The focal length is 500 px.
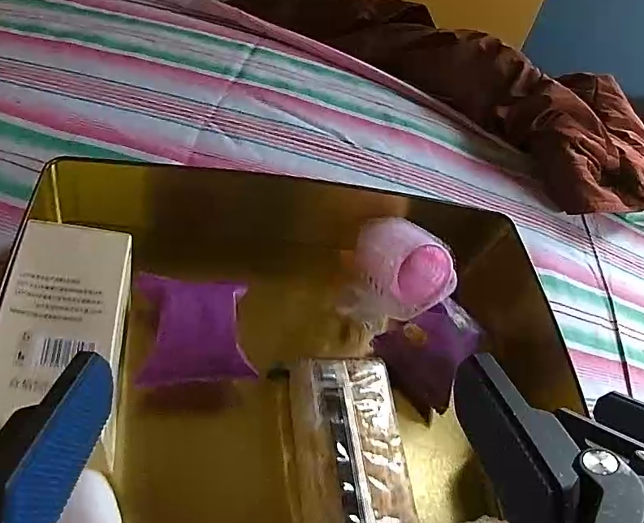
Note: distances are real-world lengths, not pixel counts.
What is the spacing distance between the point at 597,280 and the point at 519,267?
0.526 ft

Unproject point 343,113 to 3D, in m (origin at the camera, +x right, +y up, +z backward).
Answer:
(0.019, 0.125, -0.410)

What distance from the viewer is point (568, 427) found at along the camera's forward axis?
0.546 ft

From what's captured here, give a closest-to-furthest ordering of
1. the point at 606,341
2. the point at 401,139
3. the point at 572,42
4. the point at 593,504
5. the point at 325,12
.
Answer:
1. the point at 593,504
2. the point at 606,341
3. the point at 401,139
4. the point at 325,12
5. the point at 572,42

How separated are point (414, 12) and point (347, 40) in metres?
0.104

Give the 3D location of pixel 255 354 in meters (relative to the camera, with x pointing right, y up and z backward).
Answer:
(-0.034, -0.049, -0.257)

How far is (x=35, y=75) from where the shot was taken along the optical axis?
32.7 centimetres

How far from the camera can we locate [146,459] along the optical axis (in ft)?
0.678

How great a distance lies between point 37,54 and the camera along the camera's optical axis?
34.3 cm

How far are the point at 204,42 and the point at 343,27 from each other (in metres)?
0.238

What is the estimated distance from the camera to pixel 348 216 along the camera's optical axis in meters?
0.293

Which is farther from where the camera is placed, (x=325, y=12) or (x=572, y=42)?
(x=572, y=42)

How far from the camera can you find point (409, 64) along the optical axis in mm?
485

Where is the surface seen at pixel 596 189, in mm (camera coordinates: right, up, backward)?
(259, 62, -416)

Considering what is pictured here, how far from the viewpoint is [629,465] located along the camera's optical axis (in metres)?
0.136

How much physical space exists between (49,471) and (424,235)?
0.233m

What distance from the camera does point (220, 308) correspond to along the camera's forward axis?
22.7 centimetres

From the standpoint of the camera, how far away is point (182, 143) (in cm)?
33.1

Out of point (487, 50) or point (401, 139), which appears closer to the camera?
point (401, 139)

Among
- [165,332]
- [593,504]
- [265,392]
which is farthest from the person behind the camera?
[265,392]

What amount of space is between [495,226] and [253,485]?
210 millimetres

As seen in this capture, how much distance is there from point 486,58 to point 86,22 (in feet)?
1.293

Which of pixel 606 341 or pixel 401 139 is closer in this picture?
pixel 606 341
